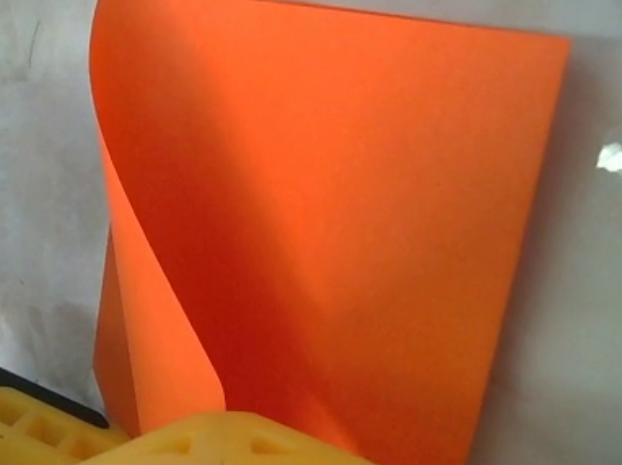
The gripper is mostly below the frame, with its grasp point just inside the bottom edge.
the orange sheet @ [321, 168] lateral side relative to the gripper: right
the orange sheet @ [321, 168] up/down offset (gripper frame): up by 0.035 m
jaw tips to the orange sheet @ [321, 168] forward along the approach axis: 0.020 m
